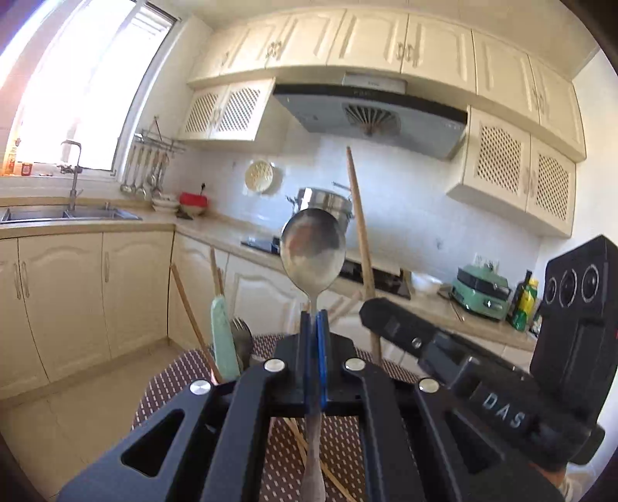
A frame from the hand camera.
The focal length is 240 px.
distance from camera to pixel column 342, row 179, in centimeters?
138.7 cm
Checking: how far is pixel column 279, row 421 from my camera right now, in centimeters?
28.8 cm
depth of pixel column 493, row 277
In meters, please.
0.814 m
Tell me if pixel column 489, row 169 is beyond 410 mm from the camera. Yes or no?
yes
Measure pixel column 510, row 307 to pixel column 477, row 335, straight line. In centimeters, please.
42.8 cm
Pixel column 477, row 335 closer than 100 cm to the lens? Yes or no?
yes
